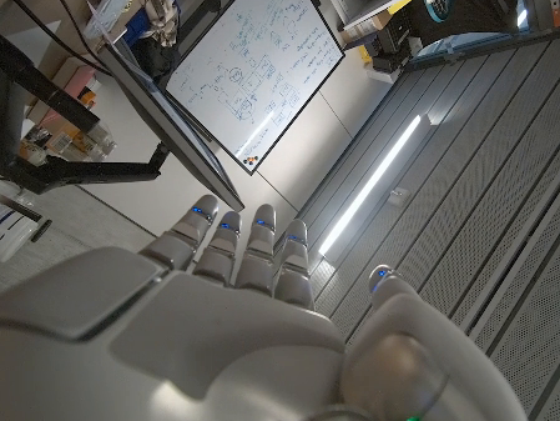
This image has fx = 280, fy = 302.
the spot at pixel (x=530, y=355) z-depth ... 904 mm
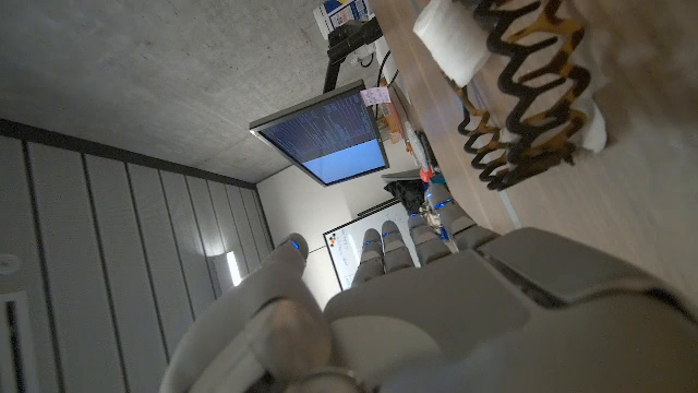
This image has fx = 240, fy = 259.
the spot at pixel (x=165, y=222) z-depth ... 2227 mm
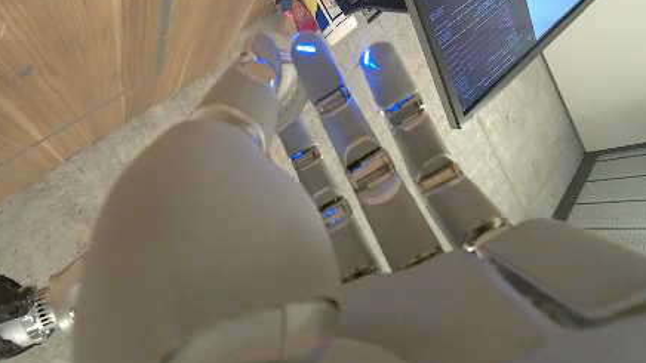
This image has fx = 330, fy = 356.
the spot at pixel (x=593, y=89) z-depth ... 2002 mm
